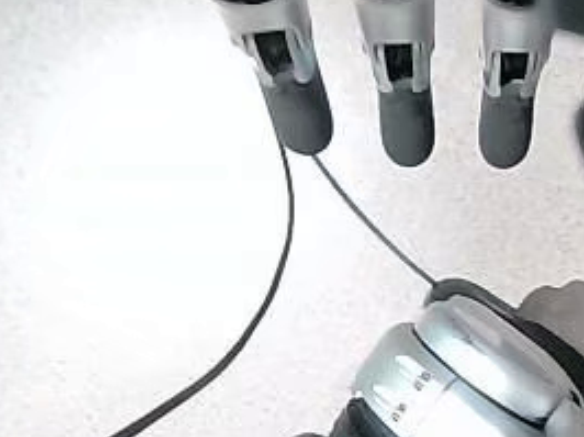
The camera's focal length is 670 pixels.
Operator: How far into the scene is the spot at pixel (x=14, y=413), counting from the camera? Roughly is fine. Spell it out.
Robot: Seventy-five centimetres.
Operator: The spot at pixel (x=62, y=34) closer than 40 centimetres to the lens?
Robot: No.
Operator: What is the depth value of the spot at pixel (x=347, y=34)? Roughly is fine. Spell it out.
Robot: Sixty-eight centimetres.
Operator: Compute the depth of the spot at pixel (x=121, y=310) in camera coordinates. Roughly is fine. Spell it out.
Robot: Seventy-two centimetres.
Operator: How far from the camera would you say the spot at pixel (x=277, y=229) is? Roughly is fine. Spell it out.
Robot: Sixty-eight centimetres.
